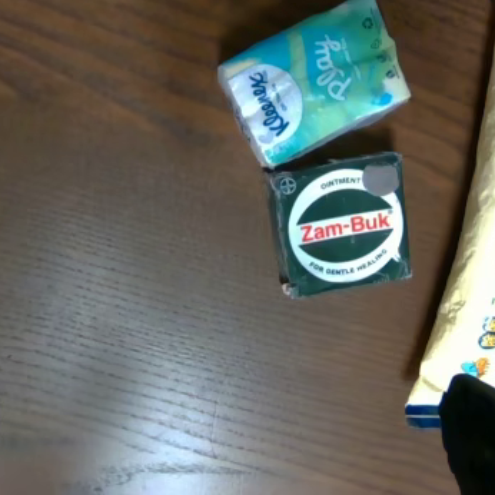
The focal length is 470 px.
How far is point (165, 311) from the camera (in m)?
0.255
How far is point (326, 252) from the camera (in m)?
0.226
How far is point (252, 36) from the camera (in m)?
0.229
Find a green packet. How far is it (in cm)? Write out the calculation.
Position in the image: (314, 82)
Edge pixels: (236, 118), (394, 45)
Size in pixels = √((394 − 236)² + (118 − 45)²) = 174 px
Actual size ≈ 7.6 cm
Distance = focal length × actual size / size in pixels = 470 × 7.6 / 174 = 20.5 cm
